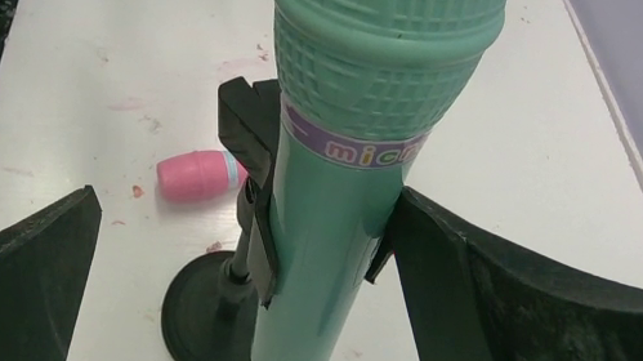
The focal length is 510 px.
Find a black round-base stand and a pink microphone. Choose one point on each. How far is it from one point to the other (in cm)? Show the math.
Black round-base stand: at (211, 302), depth ≈ 42.8 cm
Pink microphone: at (200, 175), depth ≈ 45.7 cm
Difference in the image plane ≈ 10.5 cm
Depth difference = 45.7 − 42.8 = 2.9 cm
Total distance = √(difference in the image plane² + depth difference²) = √(10.5² + 2.9²) = 10.9 cm
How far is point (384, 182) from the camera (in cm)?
12.4
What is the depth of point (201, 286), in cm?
43.3
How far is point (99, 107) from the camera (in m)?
0.523
